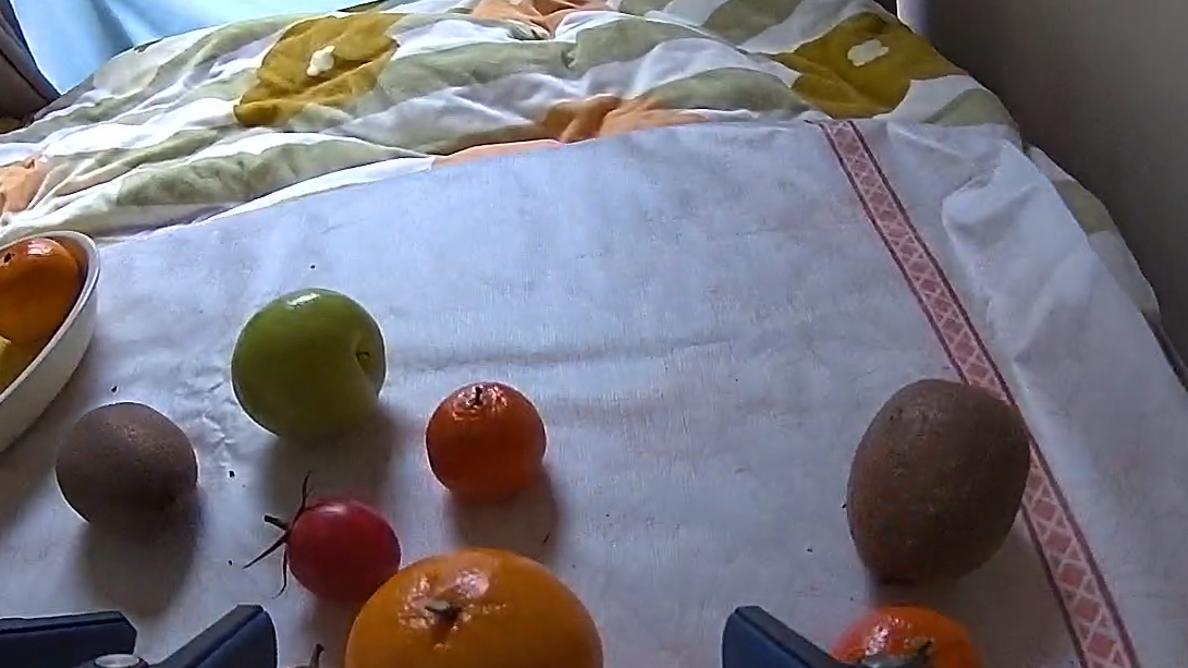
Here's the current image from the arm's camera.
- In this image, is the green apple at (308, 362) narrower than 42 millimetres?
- no
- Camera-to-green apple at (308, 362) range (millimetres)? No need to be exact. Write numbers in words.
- two hundred sixty-eight millimetres
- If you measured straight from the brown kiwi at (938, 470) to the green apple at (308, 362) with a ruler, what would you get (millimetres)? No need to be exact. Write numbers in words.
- one hundred ninety-seven millimetres
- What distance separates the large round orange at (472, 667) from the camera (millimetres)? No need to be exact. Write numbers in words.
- one hundred sixty-seven millimetres
